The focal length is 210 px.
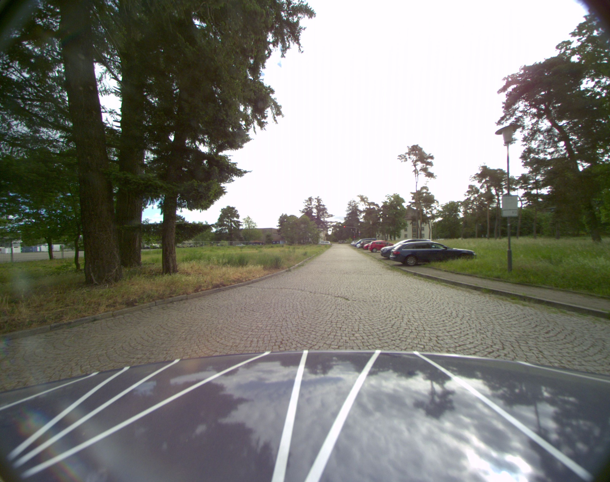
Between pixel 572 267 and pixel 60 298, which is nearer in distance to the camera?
pixel 60 298

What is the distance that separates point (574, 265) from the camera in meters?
6.82

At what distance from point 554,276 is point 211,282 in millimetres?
11097

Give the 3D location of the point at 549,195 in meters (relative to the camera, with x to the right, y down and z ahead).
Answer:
(25.28, -4.95, 22.28)

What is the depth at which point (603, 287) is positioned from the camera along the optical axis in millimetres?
5454

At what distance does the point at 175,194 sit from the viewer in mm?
6540

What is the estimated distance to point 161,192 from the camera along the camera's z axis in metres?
6.38

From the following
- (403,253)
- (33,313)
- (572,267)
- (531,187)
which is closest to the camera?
(33,313)

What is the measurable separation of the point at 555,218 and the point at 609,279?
25.0m

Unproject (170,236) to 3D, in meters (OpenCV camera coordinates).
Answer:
(-5.05, -0.26, 8.00)

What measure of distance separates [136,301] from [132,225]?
4.87m

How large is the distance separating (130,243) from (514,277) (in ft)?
47.6

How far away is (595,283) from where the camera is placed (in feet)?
18.6

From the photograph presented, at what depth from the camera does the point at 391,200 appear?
7622 cm

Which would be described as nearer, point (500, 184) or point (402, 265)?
point (402, 265)

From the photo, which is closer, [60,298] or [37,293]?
[60,298]

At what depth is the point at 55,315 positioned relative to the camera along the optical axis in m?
4.78

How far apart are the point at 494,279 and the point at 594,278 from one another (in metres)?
2.17

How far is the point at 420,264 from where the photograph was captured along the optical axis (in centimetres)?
1258

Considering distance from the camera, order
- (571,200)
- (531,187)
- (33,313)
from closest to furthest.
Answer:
(33,313)
(571,200)
(531,187)

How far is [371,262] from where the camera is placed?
635 inches

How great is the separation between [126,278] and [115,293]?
2.23 m

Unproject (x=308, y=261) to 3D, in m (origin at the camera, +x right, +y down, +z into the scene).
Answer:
(0.18, 1.52, 18.42)
